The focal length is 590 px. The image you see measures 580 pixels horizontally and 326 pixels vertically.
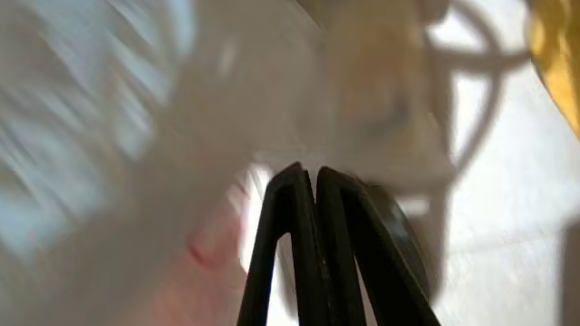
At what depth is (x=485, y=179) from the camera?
1.209 ft

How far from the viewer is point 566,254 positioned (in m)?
0.401

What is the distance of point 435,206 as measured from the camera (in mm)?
371

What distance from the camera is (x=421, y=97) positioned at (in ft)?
1.076

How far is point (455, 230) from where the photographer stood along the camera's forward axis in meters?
0.384

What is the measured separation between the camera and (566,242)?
394 millimetres

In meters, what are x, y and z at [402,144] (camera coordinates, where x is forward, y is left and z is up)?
(0.335, -0.062, 0.010)

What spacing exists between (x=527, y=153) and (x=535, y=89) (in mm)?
42

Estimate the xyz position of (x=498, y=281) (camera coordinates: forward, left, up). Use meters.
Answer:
(0.410, -0.145, -0.083)

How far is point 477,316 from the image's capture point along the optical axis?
427 millimetres

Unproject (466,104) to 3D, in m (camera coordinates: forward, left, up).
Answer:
(0.343, -0.100, 0.033)

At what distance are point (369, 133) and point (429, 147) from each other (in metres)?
0.037

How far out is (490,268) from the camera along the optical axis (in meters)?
0.404

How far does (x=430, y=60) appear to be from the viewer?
321mm

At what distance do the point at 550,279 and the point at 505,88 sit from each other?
0.509ft
